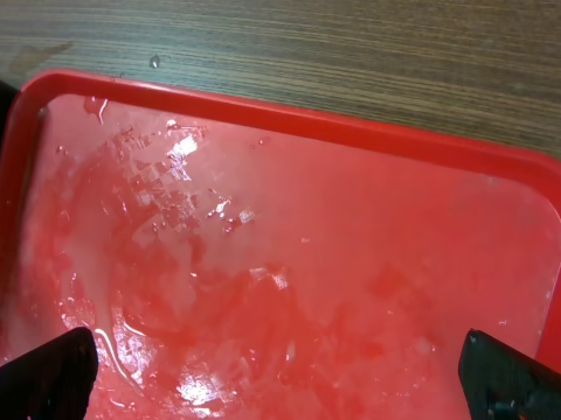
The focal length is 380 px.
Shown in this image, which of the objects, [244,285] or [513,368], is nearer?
[513,368]

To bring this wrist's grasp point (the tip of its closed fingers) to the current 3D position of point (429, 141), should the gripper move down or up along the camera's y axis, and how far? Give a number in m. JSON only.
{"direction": "up", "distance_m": 0.073}

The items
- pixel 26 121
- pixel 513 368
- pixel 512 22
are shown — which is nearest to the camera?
pixel 513 368

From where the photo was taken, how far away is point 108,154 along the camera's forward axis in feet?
0.938

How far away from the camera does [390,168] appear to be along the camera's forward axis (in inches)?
8.96

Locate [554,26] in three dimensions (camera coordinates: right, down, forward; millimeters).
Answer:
(153, -102, 209)

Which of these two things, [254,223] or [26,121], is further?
[26,121]

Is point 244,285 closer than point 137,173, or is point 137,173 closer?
point 244,285

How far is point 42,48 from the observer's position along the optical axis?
312mm

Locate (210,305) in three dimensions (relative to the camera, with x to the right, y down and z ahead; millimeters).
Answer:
(-47, 65, 258)

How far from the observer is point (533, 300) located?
0.205 metres

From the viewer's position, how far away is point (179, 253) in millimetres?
266

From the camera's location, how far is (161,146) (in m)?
0.273

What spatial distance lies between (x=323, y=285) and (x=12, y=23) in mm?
343

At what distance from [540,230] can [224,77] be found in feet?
0.710

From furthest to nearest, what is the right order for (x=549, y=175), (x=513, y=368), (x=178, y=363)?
(x=178, y=363) > (x=549, y=175) > (x=513, y=368)

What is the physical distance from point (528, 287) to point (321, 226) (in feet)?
0.389

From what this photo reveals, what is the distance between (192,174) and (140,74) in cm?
9.1

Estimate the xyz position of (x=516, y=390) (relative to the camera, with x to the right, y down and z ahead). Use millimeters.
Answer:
(46, 35, 74)

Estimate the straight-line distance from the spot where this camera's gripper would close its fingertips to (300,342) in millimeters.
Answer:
154

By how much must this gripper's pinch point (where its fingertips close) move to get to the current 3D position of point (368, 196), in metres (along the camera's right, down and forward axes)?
(0.054, -0.043, 0.136)

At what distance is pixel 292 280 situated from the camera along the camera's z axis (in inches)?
9.55

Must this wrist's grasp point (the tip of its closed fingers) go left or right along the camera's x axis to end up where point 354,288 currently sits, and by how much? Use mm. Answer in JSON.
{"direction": "right", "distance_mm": 46}

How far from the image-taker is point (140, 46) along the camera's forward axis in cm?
28.5

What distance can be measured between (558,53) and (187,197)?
23.9cm

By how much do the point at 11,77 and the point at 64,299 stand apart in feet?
0.643

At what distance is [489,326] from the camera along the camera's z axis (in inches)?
8.31
